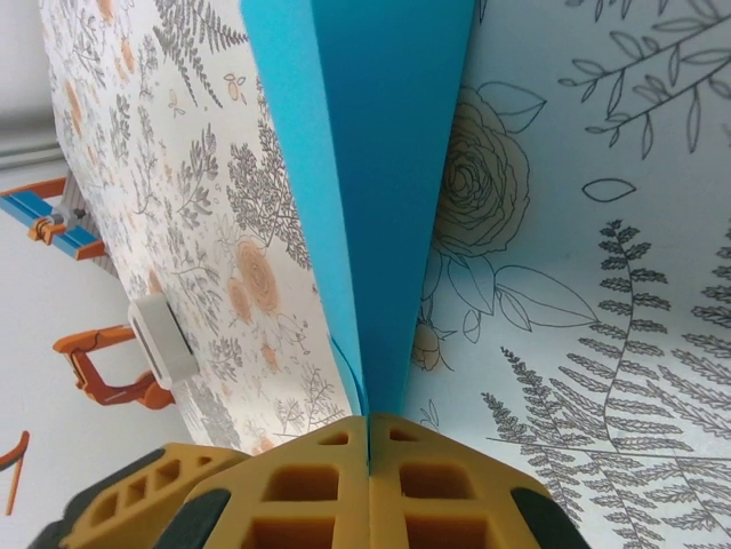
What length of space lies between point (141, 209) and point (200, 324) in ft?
0.372

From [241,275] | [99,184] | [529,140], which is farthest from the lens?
[99,184]

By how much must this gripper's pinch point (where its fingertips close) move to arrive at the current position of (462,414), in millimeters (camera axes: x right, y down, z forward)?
(29, 10, 48)

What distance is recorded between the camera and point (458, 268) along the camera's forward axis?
0.120 metres

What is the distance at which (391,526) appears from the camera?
0.056 m

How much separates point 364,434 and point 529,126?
68mm

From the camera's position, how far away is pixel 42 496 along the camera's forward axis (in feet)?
1.959

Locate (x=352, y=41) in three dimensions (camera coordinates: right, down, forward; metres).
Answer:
(-0.002, -0.040, 0.077)

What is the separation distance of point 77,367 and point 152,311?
333 millimetres

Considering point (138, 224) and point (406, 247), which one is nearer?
point (406, 247)

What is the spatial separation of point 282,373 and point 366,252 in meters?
0.180

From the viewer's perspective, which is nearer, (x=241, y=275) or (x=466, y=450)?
(x=466, y=450)

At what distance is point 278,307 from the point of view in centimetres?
22.5

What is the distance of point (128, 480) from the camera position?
0.520ft

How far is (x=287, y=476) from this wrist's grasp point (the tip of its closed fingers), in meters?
0.025

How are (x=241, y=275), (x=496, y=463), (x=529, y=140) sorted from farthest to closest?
1. (x=241, y=275)
2. (x=529, y=140)
3. (x=496, y=463)

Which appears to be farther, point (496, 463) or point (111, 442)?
point (111, 442)

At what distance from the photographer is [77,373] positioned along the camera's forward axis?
2.124 ft

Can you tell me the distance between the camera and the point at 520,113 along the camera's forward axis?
3.61 inches

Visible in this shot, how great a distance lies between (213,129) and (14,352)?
0.608m

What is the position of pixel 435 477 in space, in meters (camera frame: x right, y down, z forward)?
(0.011, 0.033, 0.073)

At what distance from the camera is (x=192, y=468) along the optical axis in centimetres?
15.3

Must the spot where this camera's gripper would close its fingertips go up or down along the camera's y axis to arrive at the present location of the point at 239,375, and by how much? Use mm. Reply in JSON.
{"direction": "down", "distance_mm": 40}

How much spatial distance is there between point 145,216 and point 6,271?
0.414 metres

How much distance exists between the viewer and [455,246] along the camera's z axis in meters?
0.119

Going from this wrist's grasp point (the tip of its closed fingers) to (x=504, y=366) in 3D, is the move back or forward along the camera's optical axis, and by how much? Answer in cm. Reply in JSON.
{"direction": "forward", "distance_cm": 2.7}

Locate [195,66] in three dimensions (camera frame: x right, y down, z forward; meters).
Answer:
(-0.077, -0.093, 0.202)
